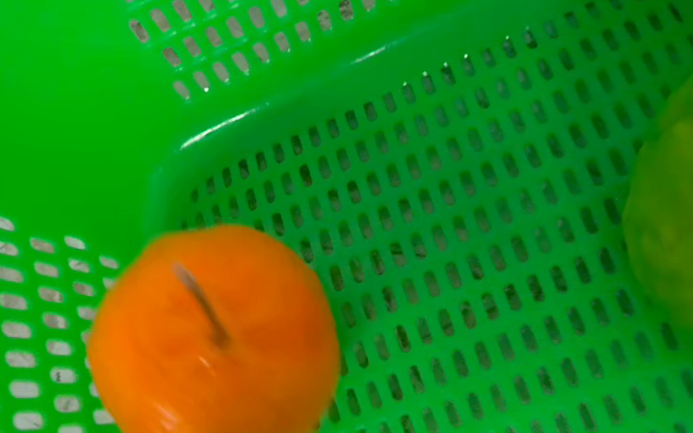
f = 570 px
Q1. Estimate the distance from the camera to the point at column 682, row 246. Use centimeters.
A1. I'd estimate 11.8 centimetres.

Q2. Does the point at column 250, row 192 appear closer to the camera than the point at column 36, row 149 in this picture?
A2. nope

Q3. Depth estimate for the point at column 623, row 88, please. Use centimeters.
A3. Approximately 17.6 centimetres.

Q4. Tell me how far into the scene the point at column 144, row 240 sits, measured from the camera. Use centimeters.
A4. Estimated at 18.8 centimetres.

